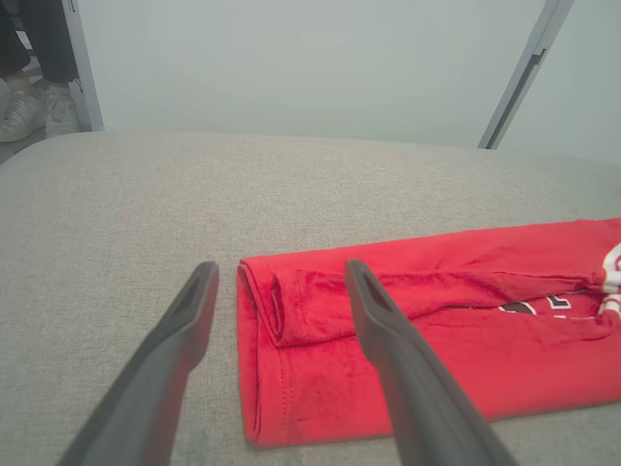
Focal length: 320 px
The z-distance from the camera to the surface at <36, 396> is 0.160 m.
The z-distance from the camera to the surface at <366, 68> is 0.694 m.
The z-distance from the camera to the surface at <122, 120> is 0.680 m.
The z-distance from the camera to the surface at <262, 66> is 0.655 m.
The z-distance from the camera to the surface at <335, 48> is 0.656 m.
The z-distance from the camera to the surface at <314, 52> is 0.656 m.
